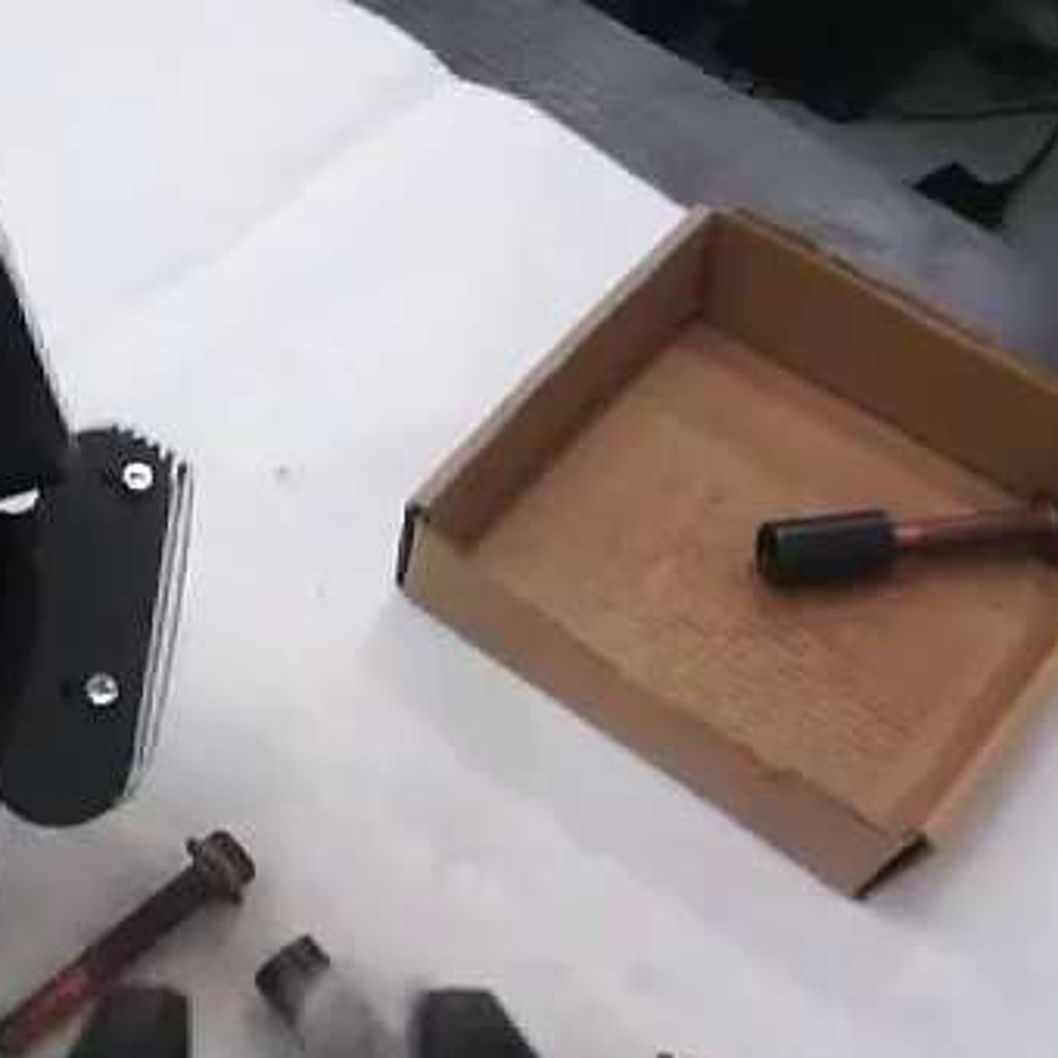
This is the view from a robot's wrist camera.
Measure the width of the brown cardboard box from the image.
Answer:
6.2 in
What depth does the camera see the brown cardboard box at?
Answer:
19.1 in
